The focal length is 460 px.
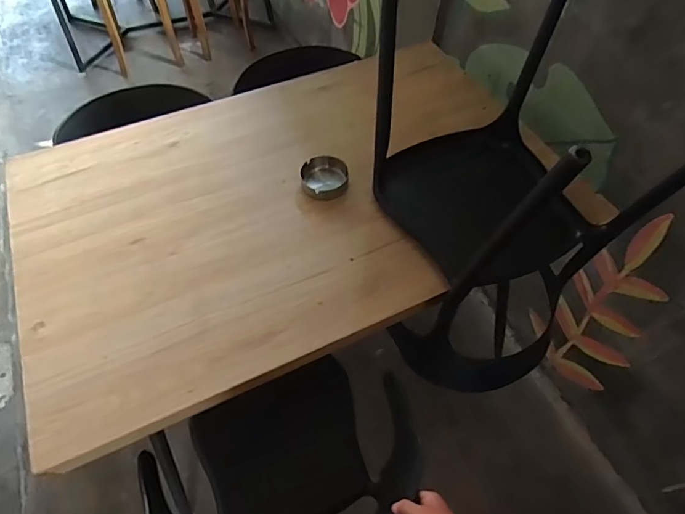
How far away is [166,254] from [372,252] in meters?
0.387

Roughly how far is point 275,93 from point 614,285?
0.964 m

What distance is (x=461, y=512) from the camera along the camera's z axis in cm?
130.7

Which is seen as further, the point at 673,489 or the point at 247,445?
the point at 673,489

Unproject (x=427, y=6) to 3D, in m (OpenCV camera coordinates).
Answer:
(0.258, -0.767, 1.403)

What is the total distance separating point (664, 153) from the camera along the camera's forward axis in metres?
0.905

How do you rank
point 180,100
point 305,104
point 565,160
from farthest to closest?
point 180,100 > point 305,104 > point 565,160

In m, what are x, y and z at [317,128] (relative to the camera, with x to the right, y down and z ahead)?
(-0.058, -0.292, 1.039)

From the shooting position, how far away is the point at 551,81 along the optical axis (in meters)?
1.132

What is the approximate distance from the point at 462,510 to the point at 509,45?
1293 mm

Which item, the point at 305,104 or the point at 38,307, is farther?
the point at 305,104

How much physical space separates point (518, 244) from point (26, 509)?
1504 mm

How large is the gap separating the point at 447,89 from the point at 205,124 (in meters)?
0.602

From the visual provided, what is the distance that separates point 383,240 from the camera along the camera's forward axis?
861 millimetres

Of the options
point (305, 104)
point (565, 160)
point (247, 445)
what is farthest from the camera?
point (305, 104)

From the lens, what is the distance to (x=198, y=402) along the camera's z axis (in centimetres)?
71.0

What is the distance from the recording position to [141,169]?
97.9cm

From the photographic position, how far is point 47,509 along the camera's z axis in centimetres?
126.7

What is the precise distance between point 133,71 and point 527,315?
7.791 feet

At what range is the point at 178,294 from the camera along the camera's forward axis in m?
0.802

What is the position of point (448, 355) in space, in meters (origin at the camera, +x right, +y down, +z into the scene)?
(0.217, 0.203, 0.946)

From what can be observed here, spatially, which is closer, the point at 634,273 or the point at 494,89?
the point at 634,273

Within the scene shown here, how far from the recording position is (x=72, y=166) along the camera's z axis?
978 mm
